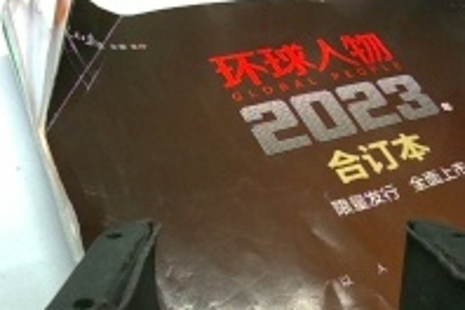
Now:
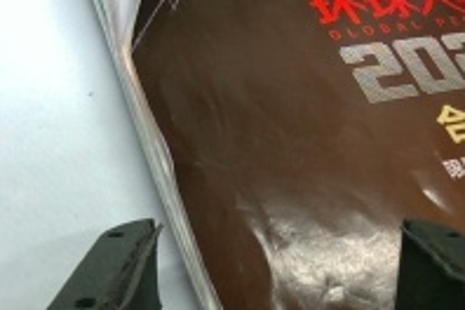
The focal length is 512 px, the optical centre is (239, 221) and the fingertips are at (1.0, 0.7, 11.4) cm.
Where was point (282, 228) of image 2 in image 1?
[180, 273]
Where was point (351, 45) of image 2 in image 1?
[251, 105]
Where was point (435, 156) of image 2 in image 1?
[325, 197]
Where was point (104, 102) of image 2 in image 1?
[30, 175]
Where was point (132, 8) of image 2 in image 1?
[46, 92]
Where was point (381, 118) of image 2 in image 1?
[276, 167]
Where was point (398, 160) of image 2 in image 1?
[289, 204]
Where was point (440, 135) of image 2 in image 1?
[330, 177]
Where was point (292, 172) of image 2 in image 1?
[191, 223]
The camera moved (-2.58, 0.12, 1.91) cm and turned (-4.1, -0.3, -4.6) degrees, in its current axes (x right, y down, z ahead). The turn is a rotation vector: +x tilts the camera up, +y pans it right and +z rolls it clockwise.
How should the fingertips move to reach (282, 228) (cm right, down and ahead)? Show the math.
In image 1: (180, 273)
Lens distortion: small
Without the rotation = (180, 273) rotated by (4.1, 0.3, 4.6) degrees = (180, 231)
Disparity in x = 180 - 282 = -102 px
Pixels from centre = 180 - 239 = -59 px
Depth = (focal length × move right - pixels from centre × move ahead) / disparity = (512 × (-2.58) - (-59) × 1.91) / (-102) = (-1320.96 - (-112.69)) / (-102) = -1208.27 / (-102) = 11.8 cm
Right of the camera = (x - centre x) × depth / focal length = (282 - 239) × 11.8 / 512 = 1.0 cm
Down from the camera = (y - centre y) × depth / focal length = (228 - 221) × 11.8 / 512 = 0.2 cm
Offset = (right, down, depth) - fingertips = (1.0, 0.2, 11.8) - (1.0, 0.7, 11.4) = (0.0, -0.5, 0.4) cm
If I closed now, would that point be between the fingertips? maybe
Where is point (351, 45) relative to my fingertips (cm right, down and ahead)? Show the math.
In image 1: (251, 105)
Lens distortion: small
Without the rotation = (251, 105) rotated by (4.1, 0.3, 4.6) degrees = (265, 67)
Disparity in x = 265 - 351 = -86 px
Pixels from centre = 265 - 239 = 26 px
Depth = (focal length × move right - pixels from centre × move ahead) / disparity = (512 × (-2.58) - 26 × 1.91) / (-86) = (-1320.96 - 49.66) / (-86) = -1370.62 / (-86) = 15.9 cm
Right of the camera = (x - centre x) × depth / focal length = (351 - 239) × 15.9 / 512 = 3.5 cm
Down from the camera = (y - centre y) × depth / focal length = (45 - 221) × 15.9 / 512 = -5.5 cm
Offset = (right, down, depth) - fingertips = (3.5, -5.5, 15.9) - (1.0, 0.7, 11.4) = (2.5, -6.2, 4.5) cm
If I closed now, would that point be between the fingertips? no
